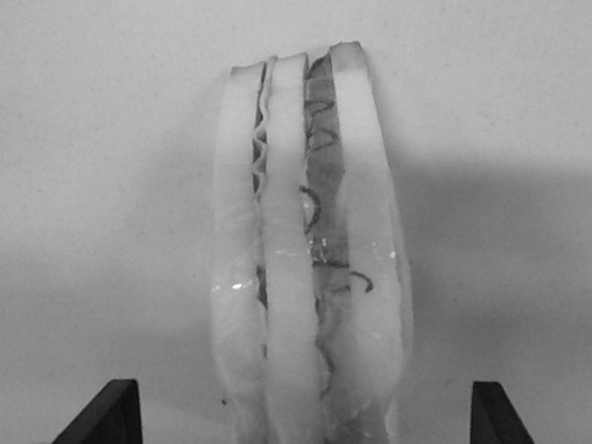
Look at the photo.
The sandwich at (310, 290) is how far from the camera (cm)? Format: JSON {"value_cm": 14.7}
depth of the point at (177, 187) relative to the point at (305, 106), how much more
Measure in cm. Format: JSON {"value_cm": 3.3}
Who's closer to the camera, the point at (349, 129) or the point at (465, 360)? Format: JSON {"value": "point at (349, 129)"}
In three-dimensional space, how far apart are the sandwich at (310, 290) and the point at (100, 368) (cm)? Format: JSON {"value_cm": 12.5}
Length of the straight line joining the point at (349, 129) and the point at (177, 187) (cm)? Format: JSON {"value_cm": 7.3}
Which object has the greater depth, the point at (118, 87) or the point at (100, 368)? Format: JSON {"value": "point at (100, 368)"}
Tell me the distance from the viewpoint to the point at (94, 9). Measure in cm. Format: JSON {"value_cm": 19.6}
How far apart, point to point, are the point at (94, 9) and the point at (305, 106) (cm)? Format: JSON {"value_cm": 8.1}
